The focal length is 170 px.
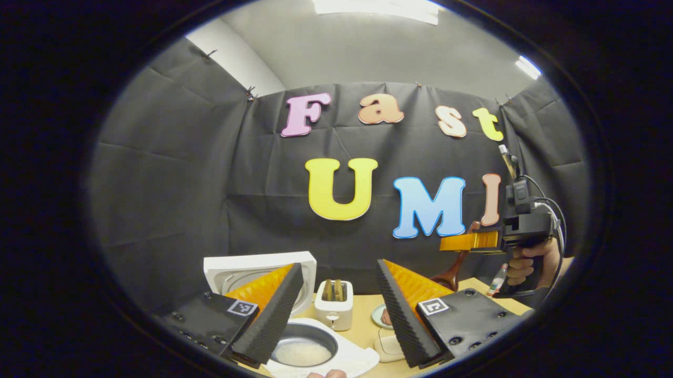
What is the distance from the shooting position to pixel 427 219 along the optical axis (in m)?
0.695

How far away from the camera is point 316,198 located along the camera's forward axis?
0.827 meters

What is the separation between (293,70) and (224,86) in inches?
68.00

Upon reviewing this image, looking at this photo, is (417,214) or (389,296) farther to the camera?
(417,214)

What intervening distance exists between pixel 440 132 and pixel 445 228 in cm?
56.7

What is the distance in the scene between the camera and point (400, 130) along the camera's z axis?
2.584 feet

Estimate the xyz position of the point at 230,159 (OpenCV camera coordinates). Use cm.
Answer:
(-67.4, -22.6, 89.5)

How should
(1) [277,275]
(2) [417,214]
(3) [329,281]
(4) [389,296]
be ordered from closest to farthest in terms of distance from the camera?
1. (4) [389,296]
2. (1) [277,275]
3. (3) [329,281]
4. (2) [417,214]

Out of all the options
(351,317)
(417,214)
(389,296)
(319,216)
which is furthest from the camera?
(319,216)

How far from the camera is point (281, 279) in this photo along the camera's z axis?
0.116 meters

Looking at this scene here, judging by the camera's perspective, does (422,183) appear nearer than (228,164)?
Yes

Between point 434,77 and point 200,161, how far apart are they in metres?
2.879

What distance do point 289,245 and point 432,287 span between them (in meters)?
0.822

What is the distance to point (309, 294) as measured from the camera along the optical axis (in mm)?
387

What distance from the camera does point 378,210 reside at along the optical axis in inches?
30.34

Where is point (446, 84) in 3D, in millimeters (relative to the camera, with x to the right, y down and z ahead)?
(1654, -1837, 1631)

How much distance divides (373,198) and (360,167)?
7.12 inches

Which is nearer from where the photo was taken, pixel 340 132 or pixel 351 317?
pixel 351 317

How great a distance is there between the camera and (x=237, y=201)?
860 mm

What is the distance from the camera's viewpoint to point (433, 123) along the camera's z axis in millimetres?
742

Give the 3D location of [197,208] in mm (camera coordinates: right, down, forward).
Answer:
(-705, 100, 633)

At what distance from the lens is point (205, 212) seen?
0.683 metres

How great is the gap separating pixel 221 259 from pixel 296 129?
0.886 m
